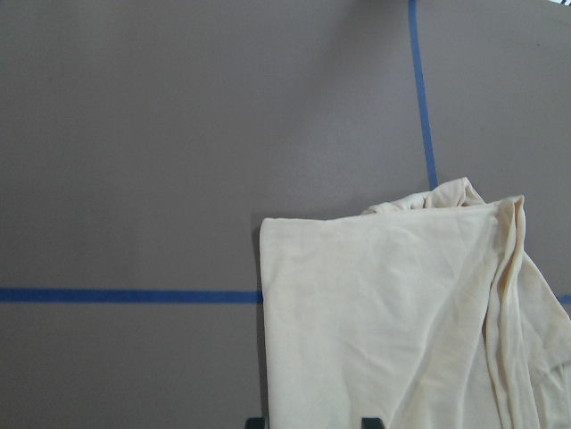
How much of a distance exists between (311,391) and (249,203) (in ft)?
0.52

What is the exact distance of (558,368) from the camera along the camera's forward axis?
0.39 metres

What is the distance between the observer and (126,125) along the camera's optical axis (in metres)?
0.34

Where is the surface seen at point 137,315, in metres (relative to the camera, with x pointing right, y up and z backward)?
(-0.107, -0.071, -0.301)

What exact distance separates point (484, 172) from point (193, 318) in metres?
0.33

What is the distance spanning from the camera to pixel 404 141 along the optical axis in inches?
16.36

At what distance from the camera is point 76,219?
0.31 metres

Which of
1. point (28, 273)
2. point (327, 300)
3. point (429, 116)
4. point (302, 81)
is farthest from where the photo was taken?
point (429, 116)

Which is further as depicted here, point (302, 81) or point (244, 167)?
point (302, 81)

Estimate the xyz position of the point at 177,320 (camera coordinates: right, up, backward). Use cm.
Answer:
(-8.1, -7.7, -30.8)

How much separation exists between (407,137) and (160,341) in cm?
29.7

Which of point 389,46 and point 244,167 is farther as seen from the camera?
point 389,46

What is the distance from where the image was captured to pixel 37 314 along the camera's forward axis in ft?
0.93

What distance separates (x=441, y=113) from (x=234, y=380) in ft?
1.10

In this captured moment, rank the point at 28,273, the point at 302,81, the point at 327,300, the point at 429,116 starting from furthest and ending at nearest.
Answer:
the point at 429,116 > the point at 302,81 > the point at 327,300 > the point at 28,273

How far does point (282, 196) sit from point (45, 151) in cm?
18.8

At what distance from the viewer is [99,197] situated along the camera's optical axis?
31.5 centimetres

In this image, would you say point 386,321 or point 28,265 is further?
point 386,321

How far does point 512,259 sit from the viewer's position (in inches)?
15.91

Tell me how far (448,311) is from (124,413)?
274 mm

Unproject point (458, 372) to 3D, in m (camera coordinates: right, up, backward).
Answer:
(0.148, -0.134, -0.357)

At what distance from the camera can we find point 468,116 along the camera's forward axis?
17.74 inches

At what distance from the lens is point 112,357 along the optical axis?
11.37 inches
